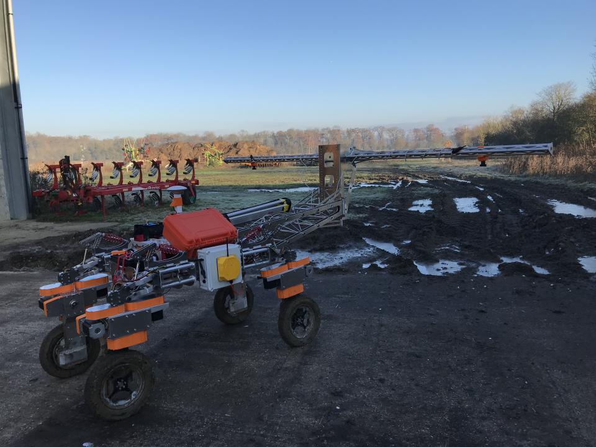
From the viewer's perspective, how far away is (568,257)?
9844 mm

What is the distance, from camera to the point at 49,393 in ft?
15.5

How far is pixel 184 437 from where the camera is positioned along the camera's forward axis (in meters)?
3.87

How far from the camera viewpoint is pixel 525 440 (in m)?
3.75

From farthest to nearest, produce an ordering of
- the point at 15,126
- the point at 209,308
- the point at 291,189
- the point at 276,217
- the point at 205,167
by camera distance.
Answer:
the point at 205,167 > the point at 291,189 > the point at 15,126 > the point at 209,308 > the point at 276,217

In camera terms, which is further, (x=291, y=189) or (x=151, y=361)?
(x=291, y=189)

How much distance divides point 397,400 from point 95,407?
2981 millimetres

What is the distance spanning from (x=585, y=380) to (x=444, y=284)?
12.2 feet

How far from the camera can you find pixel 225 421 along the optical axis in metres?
4.11

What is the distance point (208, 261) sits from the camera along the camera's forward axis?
15.1 feet

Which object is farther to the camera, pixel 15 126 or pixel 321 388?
pixel 15 126

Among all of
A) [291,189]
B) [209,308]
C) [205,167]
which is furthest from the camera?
[205,167]

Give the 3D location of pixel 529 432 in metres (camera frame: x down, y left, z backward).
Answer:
(1.93, -2.14, -3.87)

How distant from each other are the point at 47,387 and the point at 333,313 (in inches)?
161

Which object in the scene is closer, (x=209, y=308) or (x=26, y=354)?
(x=26, y=354)

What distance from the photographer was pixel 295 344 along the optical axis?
5547 mm

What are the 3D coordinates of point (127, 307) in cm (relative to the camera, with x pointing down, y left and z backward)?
(83, 169, -414)

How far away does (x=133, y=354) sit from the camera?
13.6ft

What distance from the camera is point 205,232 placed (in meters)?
4.78

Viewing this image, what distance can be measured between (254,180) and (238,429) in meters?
30.1

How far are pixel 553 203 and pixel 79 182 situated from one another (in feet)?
68.6

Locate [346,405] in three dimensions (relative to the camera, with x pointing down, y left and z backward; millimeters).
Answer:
(1887, -500, -4352)

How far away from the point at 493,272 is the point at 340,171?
4.73 meters
